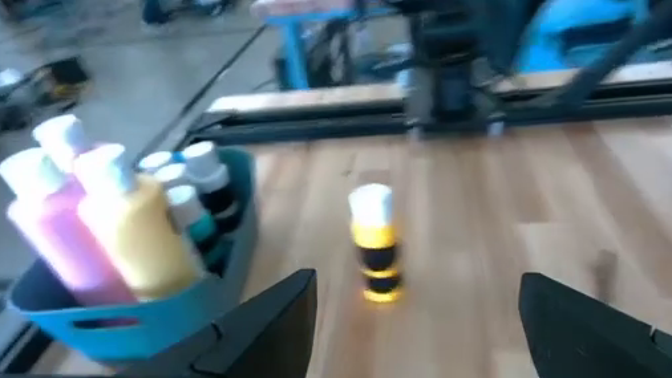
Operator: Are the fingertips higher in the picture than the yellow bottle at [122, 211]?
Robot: No.
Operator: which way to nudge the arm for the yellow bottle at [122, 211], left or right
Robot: Left.
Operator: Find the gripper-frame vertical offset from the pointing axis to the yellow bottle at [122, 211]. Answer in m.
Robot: 0.026 m down.
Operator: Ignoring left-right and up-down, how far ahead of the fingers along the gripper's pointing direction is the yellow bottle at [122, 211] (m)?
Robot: Around 0.149 m.
